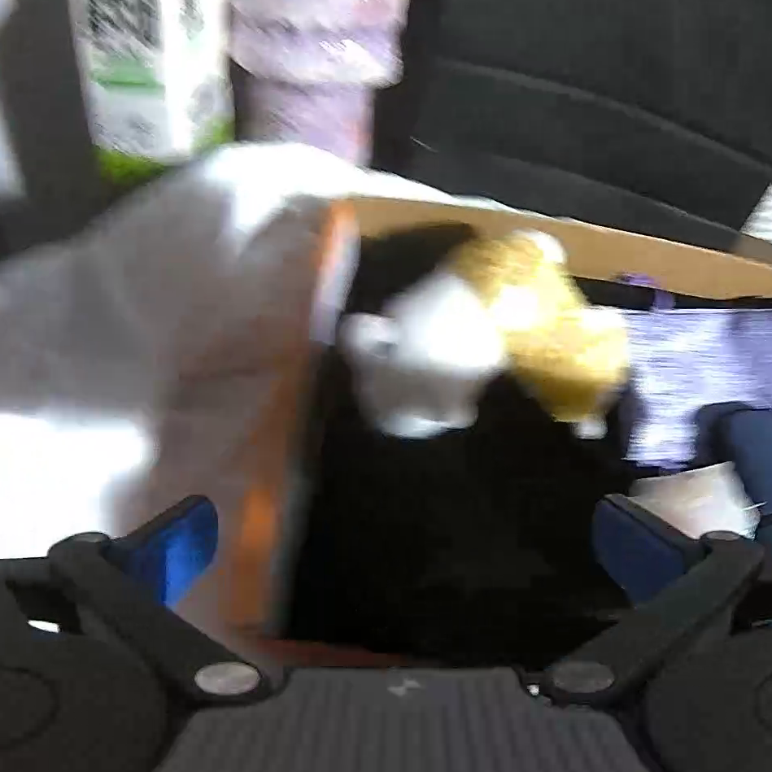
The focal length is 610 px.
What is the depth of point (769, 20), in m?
0.276
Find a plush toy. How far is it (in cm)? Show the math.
Pixel: (501, 304)
Endpoints: (339, 334), (625, 334)
Span in pixels = 625 - 339 = 286 px
Actual span ≈ 13.6 cm
Depth = focal length × actual span / span in pixels = 610 × 13.6 / 286 = 29.0 cm
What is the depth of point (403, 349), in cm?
26.3
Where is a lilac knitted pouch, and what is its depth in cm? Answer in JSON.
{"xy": [691, 359], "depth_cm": 30.6}
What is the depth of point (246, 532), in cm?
20.0
